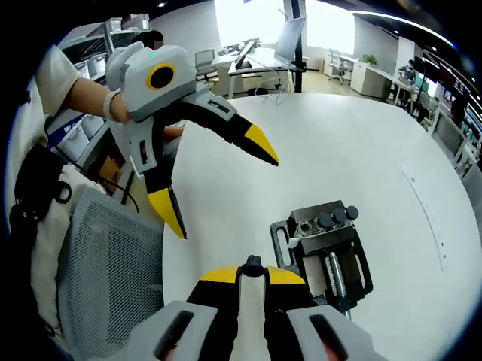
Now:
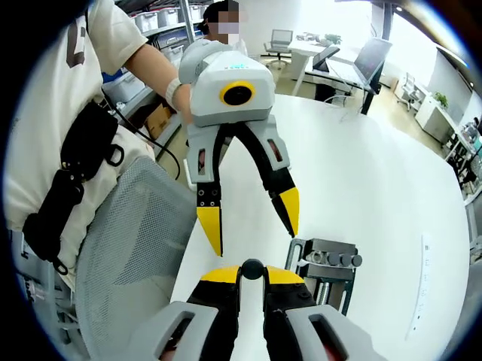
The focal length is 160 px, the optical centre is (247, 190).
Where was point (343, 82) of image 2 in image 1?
[267, 70]
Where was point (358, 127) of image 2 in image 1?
[296, 103]
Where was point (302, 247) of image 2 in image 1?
[285, 229]
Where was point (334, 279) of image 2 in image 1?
[338, 244]
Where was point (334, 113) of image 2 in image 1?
[268, 99]
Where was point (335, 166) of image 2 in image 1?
[286, 142]
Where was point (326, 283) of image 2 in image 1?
[331, 254]
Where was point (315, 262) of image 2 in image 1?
[307, 234]
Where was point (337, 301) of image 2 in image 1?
[354, 266]
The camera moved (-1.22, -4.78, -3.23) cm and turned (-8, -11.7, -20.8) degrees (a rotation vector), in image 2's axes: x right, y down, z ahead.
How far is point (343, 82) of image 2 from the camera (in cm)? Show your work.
Same point in image 1: (267, 70)
Lens distortion: too large to triangulate
Estimated depth: about 40.5 cm
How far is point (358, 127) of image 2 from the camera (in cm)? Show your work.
Same point in image 1: (296, 103)
Lens distortion: too large to triangulate
Estimated depth: about 40.5 cm
